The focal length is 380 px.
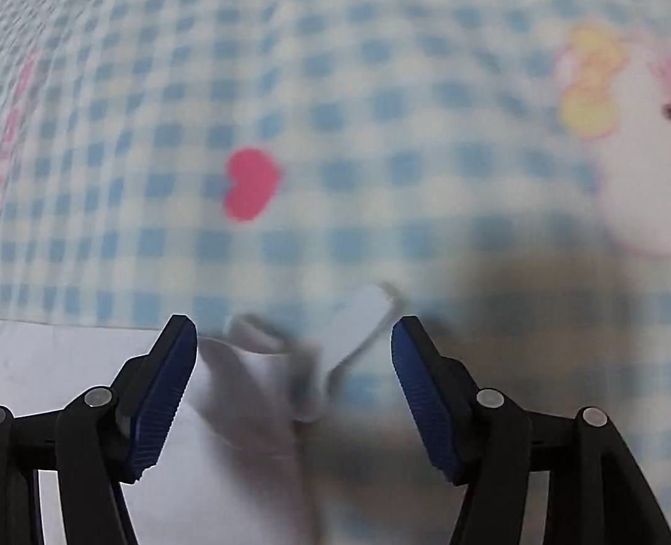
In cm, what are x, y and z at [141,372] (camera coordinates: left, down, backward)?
(4.8, 2.7, -8.6)

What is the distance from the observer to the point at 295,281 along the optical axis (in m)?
0.145

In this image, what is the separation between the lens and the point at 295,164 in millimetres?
155

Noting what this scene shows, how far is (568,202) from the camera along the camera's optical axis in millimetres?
129

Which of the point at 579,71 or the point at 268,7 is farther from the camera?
the point at 268,7

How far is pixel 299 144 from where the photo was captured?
0.514 feet

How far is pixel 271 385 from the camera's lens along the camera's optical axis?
0.439 ft

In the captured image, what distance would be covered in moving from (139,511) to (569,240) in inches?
8.26

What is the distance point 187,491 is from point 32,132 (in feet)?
0.874

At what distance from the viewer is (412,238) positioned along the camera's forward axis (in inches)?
5.46

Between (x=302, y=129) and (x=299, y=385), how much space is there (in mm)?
105

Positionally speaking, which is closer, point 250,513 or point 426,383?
point 426,383

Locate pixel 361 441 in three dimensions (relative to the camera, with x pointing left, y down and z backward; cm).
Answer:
(-1.1, 6.0, -12.8)

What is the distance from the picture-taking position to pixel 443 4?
0.508 ft

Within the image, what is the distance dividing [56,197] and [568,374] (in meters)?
0.273

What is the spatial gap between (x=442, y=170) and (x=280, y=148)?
6.9cm

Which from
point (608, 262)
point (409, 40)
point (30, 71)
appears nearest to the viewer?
point (608, 262)

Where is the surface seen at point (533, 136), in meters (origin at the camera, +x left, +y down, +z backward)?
(-0.082, -0.052, -0.135)

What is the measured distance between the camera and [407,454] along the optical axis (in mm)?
123

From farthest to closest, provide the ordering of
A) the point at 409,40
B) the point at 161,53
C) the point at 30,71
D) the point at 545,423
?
the point at 30,71 > the point at 161,53 > the point at 409,40 > the point at 545,423

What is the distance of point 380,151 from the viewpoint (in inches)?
5.82

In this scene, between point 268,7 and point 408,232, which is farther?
point 268,7

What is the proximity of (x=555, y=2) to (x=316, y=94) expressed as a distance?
138 millimetres
